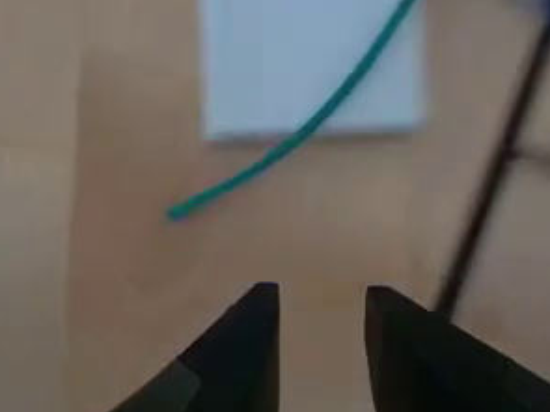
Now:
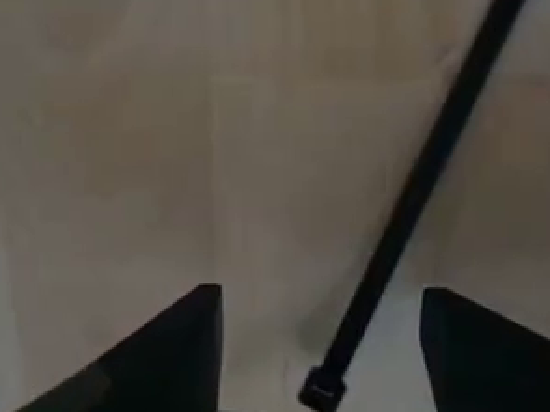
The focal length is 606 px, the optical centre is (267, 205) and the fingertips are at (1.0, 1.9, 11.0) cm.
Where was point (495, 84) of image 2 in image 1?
[459, 317]
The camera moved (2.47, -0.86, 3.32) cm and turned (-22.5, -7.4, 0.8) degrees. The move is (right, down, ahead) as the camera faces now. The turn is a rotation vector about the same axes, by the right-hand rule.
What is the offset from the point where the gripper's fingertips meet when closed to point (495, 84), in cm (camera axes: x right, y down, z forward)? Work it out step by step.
In image 1: (459, 317)
Lens distortion: small
With the camera's turn undone = (459, 317) rotated by (22.5, 7.4, -0.8) degrees = (552, 72)
Parallax in x = 552 - 495 = 57 px
Pixels from centre = 552 - 267 = 285 px
Depth = (focal length × move right - pixels from centre × move ahead) / parallax = (606 × 2.47 - 285 × 3.32) / 57 = (1496.82 - 946.2) / 57 = 550.62 / 57 = 9.7 cm
Right of the camera = (x - centre x) × depth / focal length = (495 - 267) × 9.7 / 606 = 3.6 cm
Down from the camera = (y - centre y) × depth / focal length = (84 - 205) × 9.7 / 606 = -1.9 cm
From the fingertips = (right, down, depth) - fingertips = (3.6, -1.9, 9.7) - (1.0, 1.9, 11.0) = (2.6, -3.8, -1.3) cm
Is that point where the fingertips would close? no
